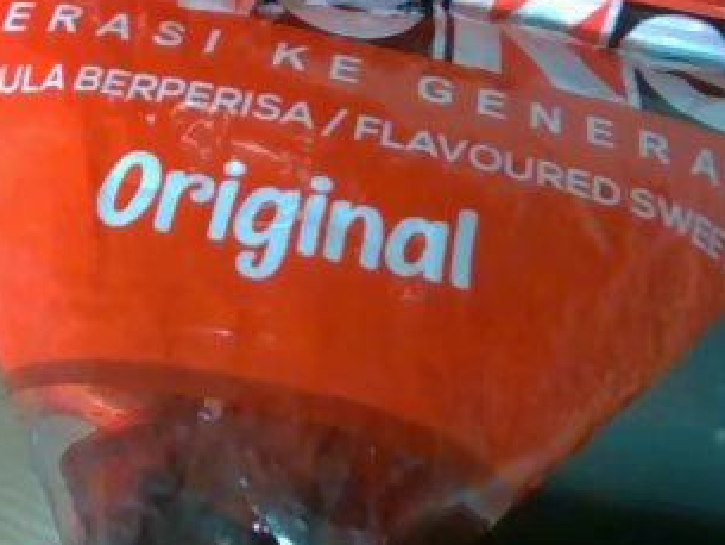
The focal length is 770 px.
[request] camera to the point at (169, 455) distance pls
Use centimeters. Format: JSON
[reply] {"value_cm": 6.6}
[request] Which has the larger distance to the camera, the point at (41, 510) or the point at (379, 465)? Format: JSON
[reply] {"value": "point at (41, 510)"}
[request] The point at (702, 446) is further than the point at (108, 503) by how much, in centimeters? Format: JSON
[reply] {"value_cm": 24.5}
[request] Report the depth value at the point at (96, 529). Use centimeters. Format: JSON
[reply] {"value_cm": 6.3}
